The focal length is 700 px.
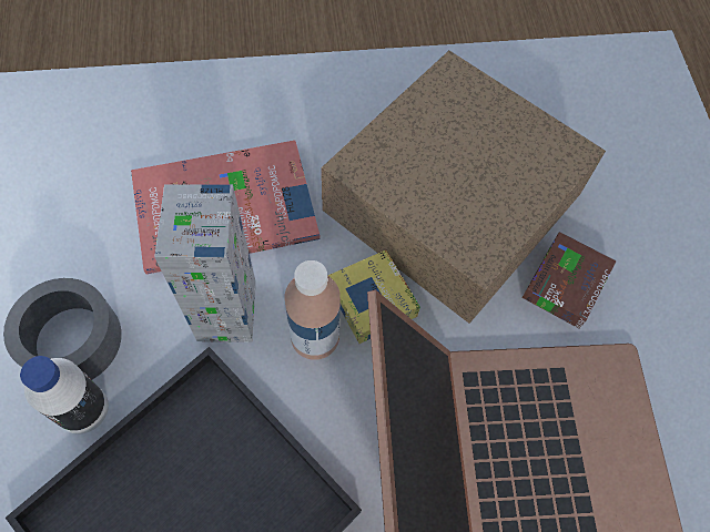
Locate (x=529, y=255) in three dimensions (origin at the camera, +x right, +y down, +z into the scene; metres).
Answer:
(0.207, -0.013, 0.826)

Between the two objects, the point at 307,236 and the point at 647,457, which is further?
the point at 307,236

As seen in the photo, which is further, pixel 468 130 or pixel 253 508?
pixel 468 130

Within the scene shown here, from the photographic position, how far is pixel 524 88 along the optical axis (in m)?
0.94

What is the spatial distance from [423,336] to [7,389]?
443 mm

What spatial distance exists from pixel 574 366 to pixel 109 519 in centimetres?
50.2

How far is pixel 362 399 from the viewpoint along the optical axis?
742mm

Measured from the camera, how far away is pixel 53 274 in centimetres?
79.8

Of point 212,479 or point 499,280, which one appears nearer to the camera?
point 212,479

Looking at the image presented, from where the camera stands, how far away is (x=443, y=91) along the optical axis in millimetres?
816

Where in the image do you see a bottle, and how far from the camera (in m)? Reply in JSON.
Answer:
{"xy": [63, 394], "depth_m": 0.637}

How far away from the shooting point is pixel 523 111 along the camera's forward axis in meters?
0.81

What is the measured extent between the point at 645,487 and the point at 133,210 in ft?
2.11

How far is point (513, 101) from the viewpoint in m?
0.81

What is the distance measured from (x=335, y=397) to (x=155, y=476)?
0.20 m

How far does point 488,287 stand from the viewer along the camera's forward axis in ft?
2.33

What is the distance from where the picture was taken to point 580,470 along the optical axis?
0.70m

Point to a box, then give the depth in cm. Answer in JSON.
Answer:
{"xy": [208, 261], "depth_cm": 59.1}

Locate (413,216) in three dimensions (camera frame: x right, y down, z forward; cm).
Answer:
(6.2, -5.2, 73.8)
